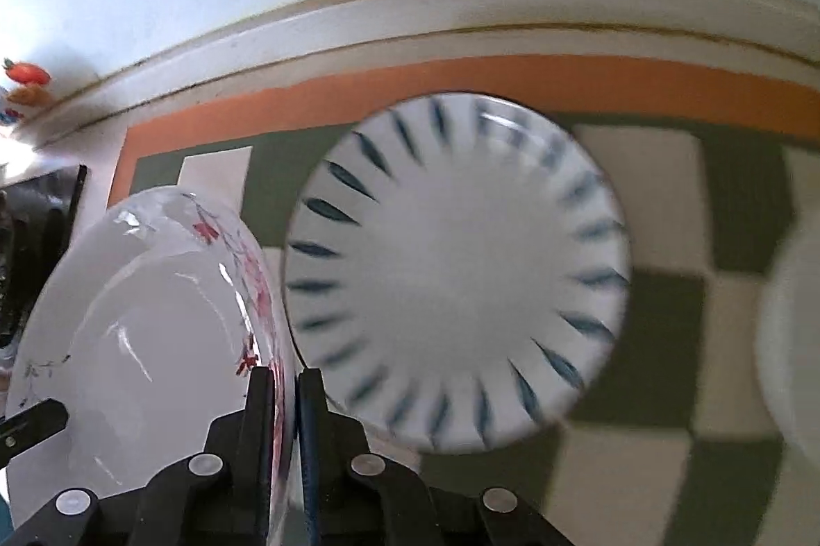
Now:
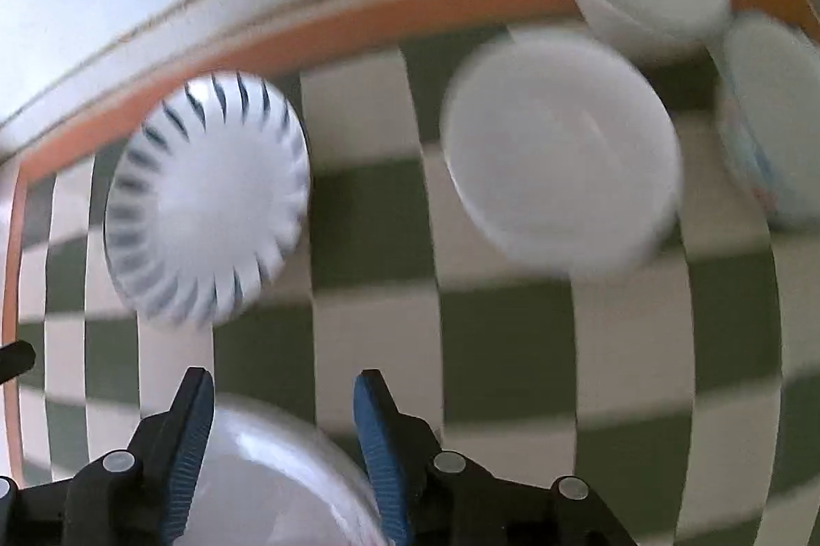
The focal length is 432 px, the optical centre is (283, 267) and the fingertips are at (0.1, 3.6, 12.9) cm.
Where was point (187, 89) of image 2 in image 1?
[434, 103]
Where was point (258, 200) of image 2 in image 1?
[522, 282]
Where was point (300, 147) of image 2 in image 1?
[606, 230]
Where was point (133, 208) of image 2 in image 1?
[327, 244]
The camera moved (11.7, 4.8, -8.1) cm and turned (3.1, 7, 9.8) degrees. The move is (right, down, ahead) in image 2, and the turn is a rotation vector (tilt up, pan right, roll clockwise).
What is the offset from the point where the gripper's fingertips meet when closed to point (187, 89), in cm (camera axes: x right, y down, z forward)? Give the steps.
Same point in image 1: (434, 103)
Lens distortion: too large to triangulate
Depth by eye ~ 31.2 cm
Right of the camera ~ -7.6 cm
Down from the camera ~ -13.9 cm
Offset = (right, down, depth) - fingertips = (-7.6, -13.9, 31.2) - (0.1, 3.6, 12.9) = (-7.7, -17.5, 18.3) cm
If I closed now, would that point be between the fingertips? no
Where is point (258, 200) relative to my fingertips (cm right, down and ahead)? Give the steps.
Same point in image 1: (522, 282)
Lens distortion: too large to triangulate
Depth by eye ~ 29.8 cm
Right of the camera = (x - centre x) * depth / focal length = (258 - 283) * 29.8 / 432 = -1.7 cm
Down from the camera = (y - centre y) * depth / focal length = (200 - 267) * 29.8 / 432 = -4.6 cm
Offset = (right, down, depth) - fingertips = (-1.7, -4.6, 29.8) - (0.1, 3.6, 12.9) = (-1.8, -8.2, 16.9) cm
If I closed now, would that point be between the fingertips? no
